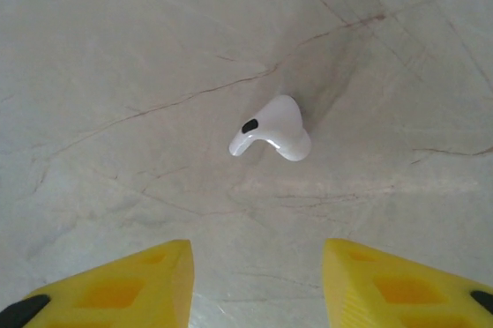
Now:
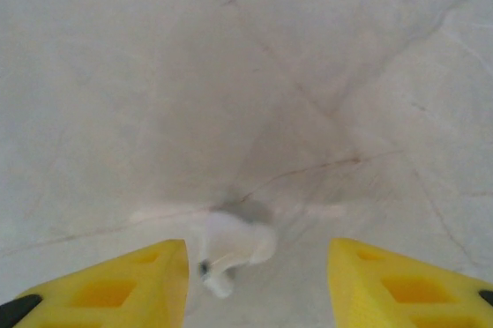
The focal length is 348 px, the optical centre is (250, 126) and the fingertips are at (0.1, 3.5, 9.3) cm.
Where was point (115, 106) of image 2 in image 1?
out of view
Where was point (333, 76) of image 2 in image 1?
out of view
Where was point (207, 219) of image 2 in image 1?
[245, 90]
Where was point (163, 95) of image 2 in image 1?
out of view
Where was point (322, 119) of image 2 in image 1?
out of view
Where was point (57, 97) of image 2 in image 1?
out of view
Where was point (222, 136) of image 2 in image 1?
[251, 8]
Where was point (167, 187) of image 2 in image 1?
[210, 61]
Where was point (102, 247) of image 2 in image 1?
[166, 120]
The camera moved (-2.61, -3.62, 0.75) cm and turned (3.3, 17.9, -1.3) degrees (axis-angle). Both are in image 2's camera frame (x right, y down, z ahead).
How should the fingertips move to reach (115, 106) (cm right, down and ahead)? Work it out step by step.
In image 1: out of view, so can't triangulate
Estimated depth: about 10.1 cm
Right of the camera = (x - centre x) * depth / focal length = (115 - 250) * 10.1 / 348 = -3.9 cm
Down from the camera = (y - centre y) * depth / focal length = (106 - 126) * 10.1 / 348 = -0.6 cm
From the fingertips = (right, down, depth) - fingertips = (-3.9, -0.6, 10.1) - (0.1, 3.5, 9.3) = (-4.0, -4.1, 0.8) cm
Between the fingers? no
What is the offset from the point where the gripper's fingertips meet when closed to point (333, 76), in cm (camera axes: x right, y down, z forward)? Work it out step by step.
In image 1: out of view, so can't triangulate
Estimated depth: about 9.7 cm
Right of the camera = (x - centre x) * depth / focal length = (333 - 250) * 9.7 / 348 = 2.3 cm
Down from the camera = (y - centre y) * depth / focal length = (76 - 126) * 9.7 / 348 = -1.4 cm
From the fingertips = (right, down, depth) - fingertips = (2.3, -1.4, 9.7) - (0.1, 3.5, 9.3) = (2.2, -4.9, 0.4) cm
Between the fingers? no
